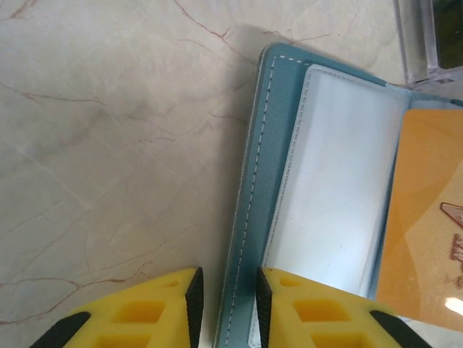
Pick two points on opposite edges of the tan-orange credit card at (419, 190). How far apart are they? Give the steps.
True size ≈ 8.3 cm
Edges: (419, 109), (419, 320)
Apparent size = 320 − 109 = 211 px
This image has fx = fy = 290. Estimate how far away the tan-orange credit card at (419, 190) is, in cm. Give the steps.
Depth = focal length × true size / apparent size = 290 × 8.3 / 211 = 11.4 cm
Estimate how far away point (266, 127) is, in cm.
8.5
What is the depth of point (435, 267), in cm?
11.0
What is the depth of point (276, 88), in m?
0.084
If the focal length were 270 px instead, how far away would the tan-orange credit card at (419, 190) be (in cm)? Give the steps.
Depth = focal length × true size / apparent size = 270 × 8.3 / 211 = 10.6 cm
